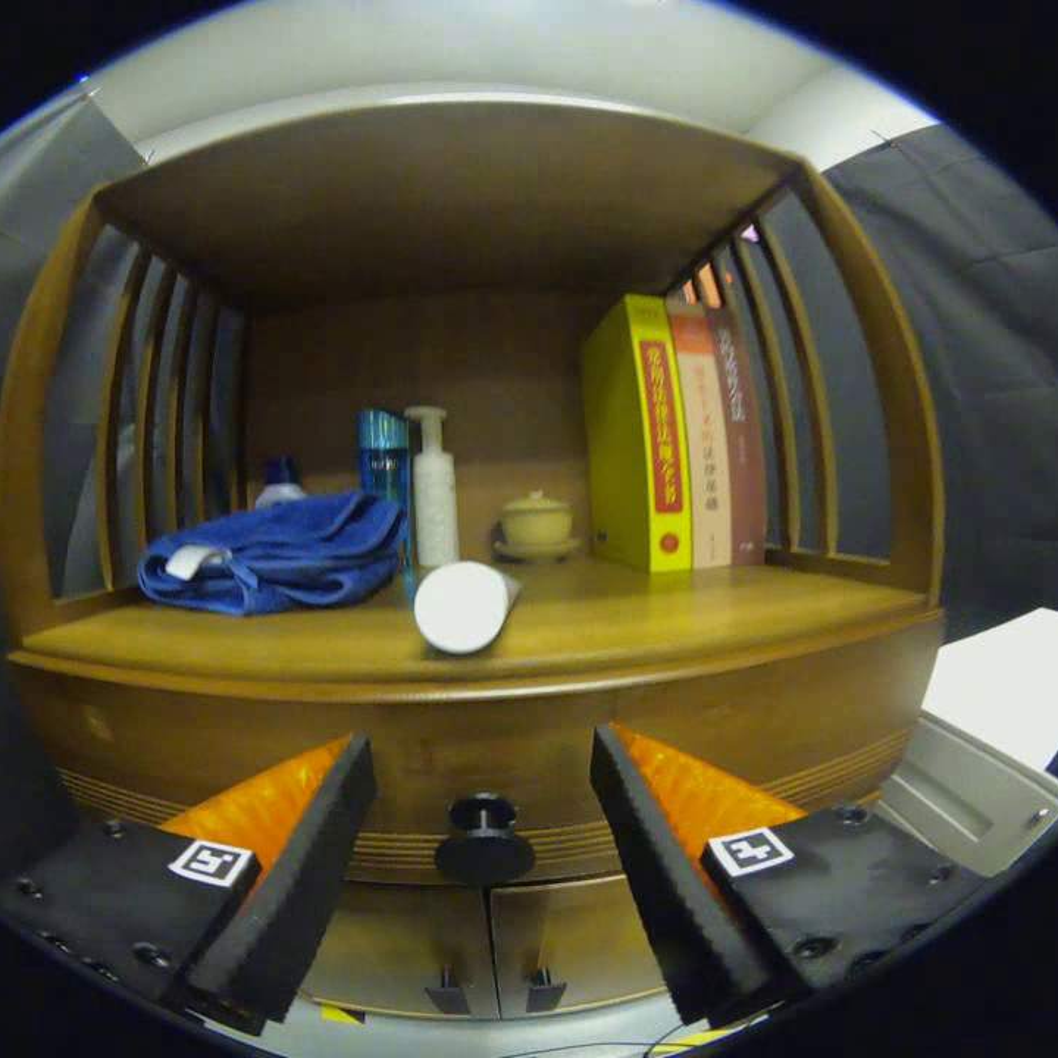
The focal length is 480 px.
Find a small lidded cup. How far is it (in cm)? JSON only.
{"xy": [538, 522], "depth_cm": 46.7}
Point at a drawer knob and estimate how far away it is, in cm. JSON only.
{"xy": [484, 838], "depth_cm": 13.8}
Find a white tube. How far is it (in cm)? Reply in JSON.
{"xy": [463, 606], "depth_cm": 20.0}
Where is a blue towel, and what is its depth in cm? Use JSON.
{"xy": [276, 556], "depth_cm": 28.8}
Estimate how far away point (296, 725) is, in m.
0.179
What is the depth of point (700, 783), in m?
0.100
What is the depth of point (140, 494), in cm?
32.7
